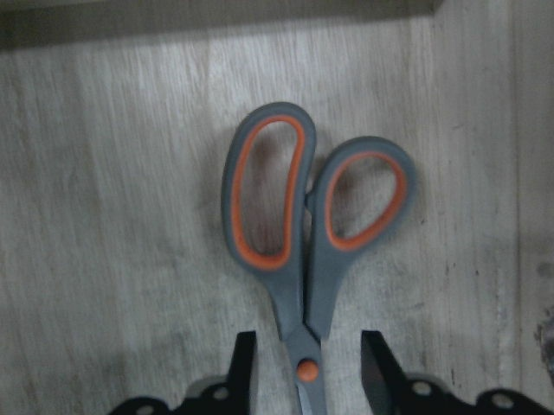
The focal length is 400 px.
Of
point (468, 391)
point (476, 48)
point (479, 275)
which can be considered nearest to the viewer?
point (476, 48)

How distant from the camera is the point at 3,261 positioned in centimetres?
16.7

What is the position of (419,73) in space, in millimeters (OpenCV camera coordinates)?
(63, -61, 178)

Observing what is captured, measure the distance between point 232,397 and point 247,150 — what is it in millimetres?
96

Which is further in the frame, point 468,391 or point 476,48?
point 468,391

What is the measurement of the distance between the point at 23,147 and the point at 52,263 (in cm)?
4.9

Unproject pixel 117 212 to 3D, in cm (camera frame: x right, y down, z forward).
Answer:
(-6.8, 0.1, 17.0)

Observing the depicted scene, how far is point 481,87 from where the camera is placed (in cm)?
15.9

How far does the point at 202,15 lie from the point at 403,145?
102 millimetres

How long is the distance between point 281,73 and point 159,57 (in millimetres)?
50

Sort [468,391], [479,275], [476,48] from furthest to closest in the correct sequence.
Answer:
[468,391]
[479,275]
[476,48]

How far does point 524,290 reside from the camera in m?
0.157

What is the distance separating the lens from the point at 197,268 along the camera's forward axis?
0.586ft

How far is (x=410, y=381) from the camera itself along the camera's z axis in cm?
11.5

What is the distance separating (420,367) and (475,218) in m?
0.083

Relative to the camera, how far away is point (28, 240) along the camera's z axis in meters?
0.167

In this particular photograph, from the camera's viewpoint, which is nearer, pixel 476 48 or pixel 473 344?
pixel 476 48

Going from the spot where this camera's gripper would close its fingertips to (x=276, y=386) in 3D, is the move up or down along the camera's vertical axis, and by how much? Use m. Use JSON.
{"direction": "down", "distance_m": 0.028}

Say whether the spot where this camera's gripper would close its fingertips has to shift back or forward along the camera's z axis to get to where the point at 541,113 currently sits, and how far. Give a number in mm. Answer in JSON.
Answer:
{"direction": "back", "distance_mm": 25}

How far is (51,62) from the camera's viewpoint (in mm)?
157

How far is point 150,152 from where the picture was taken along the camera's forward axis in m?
0.168

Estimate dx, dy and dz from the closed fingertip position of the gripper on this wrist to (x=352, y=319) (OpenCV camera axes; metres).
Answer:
(0.024, -0.005, 0.033)

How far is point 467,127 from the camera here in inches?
6.68

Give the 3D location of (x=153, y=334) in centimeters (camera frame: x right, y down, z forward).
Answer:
(-5.6, 5.6, 18.1)

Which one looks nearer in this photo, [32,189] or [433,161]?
[32,189]

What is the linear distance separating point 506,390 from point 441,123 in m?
0.117

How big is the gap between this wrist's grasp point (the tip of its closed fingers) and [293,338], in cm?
2.8
